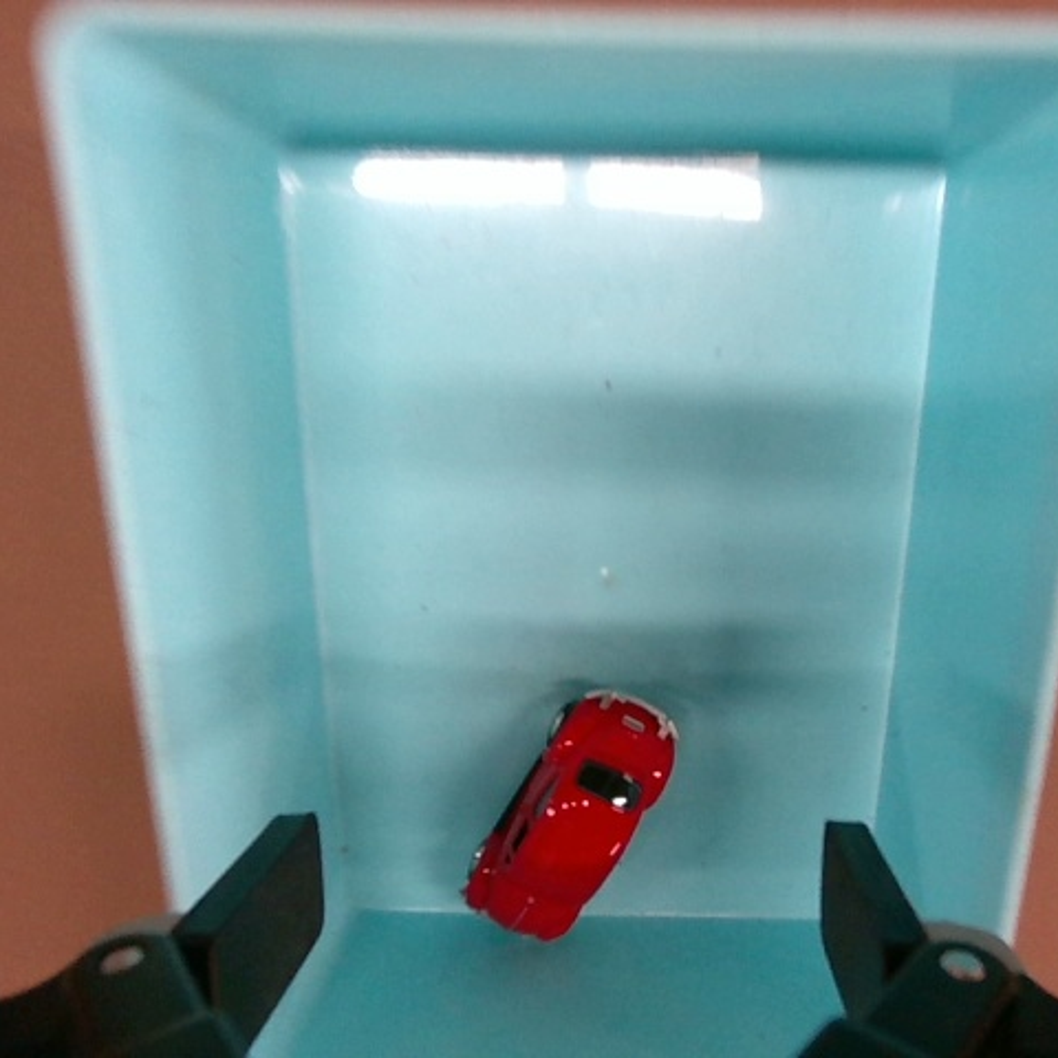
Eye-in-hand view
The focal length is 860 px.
Q: what's the real distance the toy seen at (x=576, y=812) to the box seen at (x=201, y=483)
(a) 327 mm (b) 40 mm (c) 81 mm (d) 163 mm
A: d
Q: I need the length of the toy.
(a) 431 mm (b) 48 mm (c) 208 mm (d) 100 mm
A: d
Q: farther from camera: the box or the toy?
(a) the box (b) the toy
A: b
